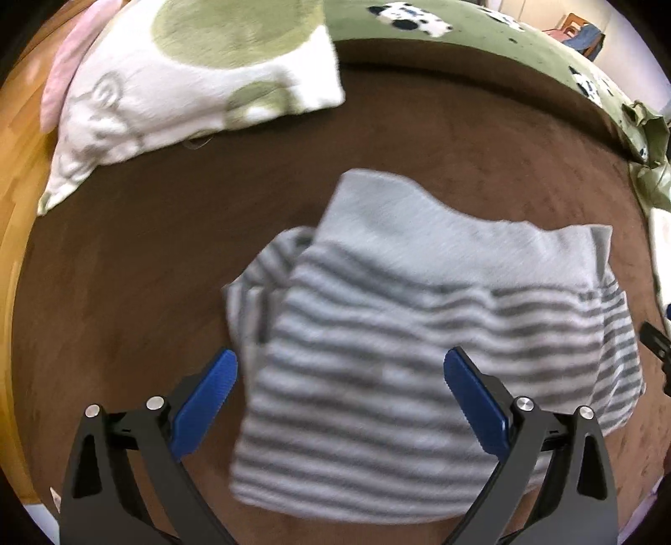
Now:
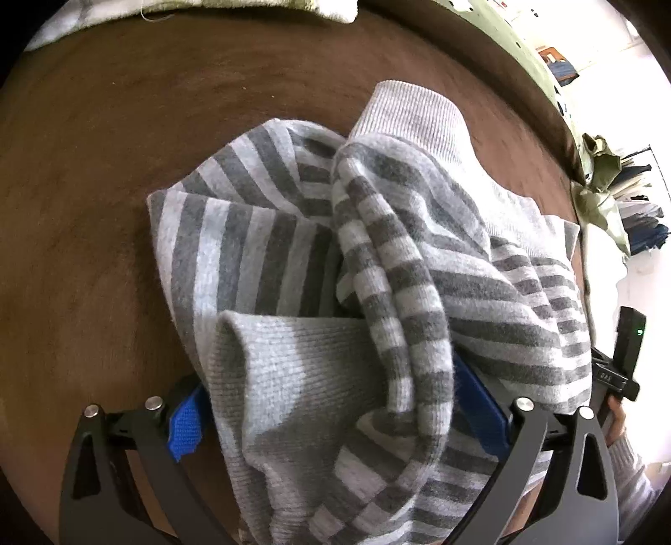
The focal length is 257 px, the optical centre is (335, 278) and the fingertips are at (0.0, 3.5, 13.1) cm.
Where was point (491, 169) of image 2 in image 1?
[502, 197]
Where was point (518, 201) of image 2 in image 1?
[505, 231]
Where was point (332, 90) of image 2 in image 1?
[329, 185]
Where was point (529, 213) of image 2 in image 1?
[519, 239]
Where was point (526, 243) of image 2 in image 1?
[500, 276]
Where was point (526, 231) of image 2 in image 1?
[503, 263]
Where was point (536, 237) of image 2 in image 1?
[518, 265]
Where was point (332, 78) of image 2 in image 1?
[330, 172]
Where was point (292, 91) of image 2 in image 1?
[302, 195]
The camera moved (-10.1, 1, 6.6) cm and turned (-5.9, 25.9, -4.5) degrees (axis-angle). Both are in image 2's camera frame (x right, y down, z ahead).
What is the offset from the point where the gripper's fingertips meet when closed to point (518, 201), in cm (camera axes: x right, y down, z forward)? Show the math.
Match in image 1: (505, 231)
Lens distortion: too large to triangulate
Depth: about 18.3 cm
Right of the camera: about 16.7 cm
Down from the camera: about -7.0 cm
Offset = (right, down, depth) - fingertips = (16.7, -7.0, 18.3) - (0.0, 3.5, 13.1) = (16.7, -10.5, 5.2) cm
If I closed now, would that point be between the fingertips? no
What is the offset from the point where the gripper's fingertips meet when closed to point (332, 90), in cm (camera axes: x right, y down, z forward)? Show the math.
Match in image 1: (329, 185)
Lens distortion: large, but it mostly cancels out here
With the camera's turn undone = (329, 185) rotated by (5.9, -25.9, 4.5) degrees = (210, 135)
Disparity in x = 210 - 332 = -122 px
Pixels from centre = 210 - 335 = -125 px
Depth = (focal length * move right - pixels from centre * move ahead) / disparity = (257 * (-10.1) - (-125) * 6.6) / (-122) = (-2595.7 - (-825)) / (-122) = -1770.7 / (-122) = 14.5 cm
Right of the camera: about -0.2 cm
Down from the camera: about -13.2 cm
Offset = (right, down, depth) - fingertips = (-0.2, -13.2, 14.5) - (0.0, 3.5, 13.1) = (-0.2, -16.7, 1.4) cm
If I closed now, would that point be between the fingertips? no
